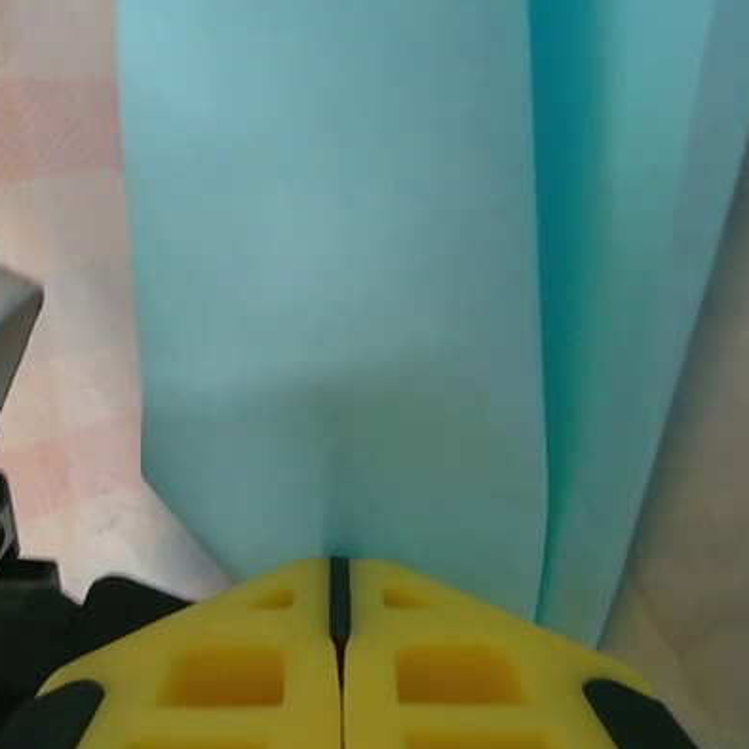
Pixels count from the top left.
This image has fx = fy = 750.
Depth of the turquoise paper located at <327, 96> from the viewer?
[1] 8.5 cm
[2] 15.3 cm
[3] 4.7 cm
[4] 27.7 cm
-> 1
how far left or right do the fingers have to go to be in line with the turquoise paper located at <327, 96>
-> 0.2 cm left
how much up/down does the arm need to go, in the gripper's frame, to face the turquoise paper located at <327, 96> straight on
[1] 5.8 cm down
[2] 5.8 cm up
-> 2
